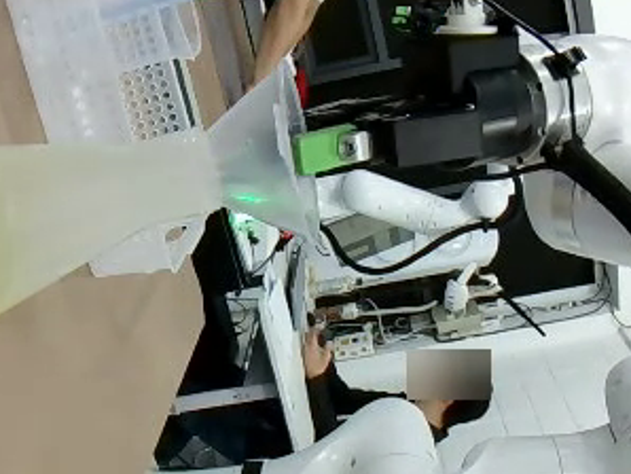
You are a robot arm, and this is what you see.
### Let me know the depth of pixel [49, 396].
20.2 inches.

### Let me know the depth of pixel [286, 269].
95.5 inches.

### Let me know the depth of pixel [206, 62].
76.4 inches.

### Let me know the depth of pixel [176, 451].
100.2 inches.

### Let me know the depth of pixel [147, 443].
26.4 inches.

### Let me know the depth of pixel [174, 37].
26.8 inches.

